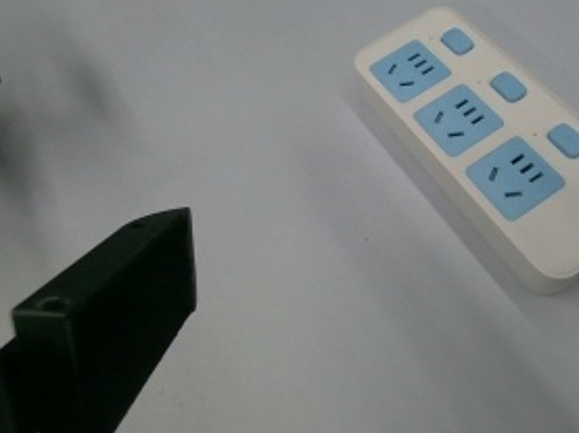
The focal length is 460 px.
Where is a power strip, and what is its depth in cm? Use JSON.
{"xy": [534, 176], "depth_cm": 21.2}
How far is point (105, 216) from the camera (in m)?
0.277
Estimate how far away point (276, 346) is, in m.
0.225
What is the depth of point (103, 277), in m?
0.067
